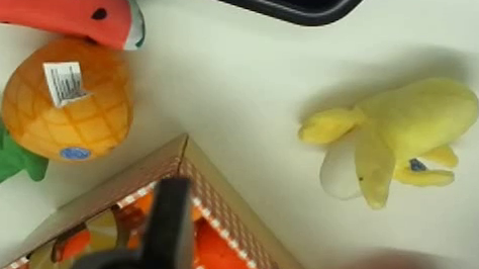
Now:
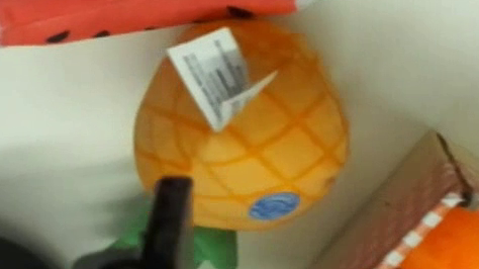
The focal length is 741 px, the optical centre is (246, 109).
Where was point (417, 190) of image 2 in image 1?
[158, 166]
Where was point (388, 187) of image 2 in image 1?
[149, 159]
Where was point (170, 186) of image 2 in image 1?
on the gripper
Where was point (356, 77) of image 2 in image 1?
[150, 90]
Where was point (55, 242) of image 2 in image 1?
out of view
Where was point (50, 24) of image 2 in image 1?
out of view
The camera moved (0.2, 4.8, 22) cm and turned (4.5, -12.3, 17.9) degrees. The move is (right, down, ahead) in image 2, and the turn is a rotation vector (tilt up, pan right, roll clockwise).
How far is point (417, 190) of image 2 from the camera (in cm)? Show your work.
Same point in image 1: (158, 166)
Lens distortion: small
With the camera's turn undone = (158, 166) rotated by (-4.5, 12.3, -17.9) degrees = (346, 224)
Parallax in x = 346 - 417 = -71 px
Pixels from centre = 346 - 246 = 100 px
Depth = (focal length × move right - pixels from centre × move ahead) / parallax = (741 × 0.2 - 100 × 22) / (-71) = (148.2 - 2200) / (-71) = -2051.8 / (-71) = 28.9 cm
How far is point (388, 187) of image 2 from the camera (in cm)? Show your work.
Same point in image 1: (149, 159)
Lens distortion: small
With the camera's turn undone = (149, 159) rotated by (-4.5, 12.3, -17.9) degrees = (335, 220)
Parallax in x = 335 - 388 = -53 px
Pixels from centre = 335 - 246 = 89 px
Depth = (focal length × move right - pixels from centre × move ahead) / parallax = (741 × 0.2 - 89 × 22) / (-53) = (148.2 - 1958) / (-53) = -1809.8 / (-53) = 34.1 cm
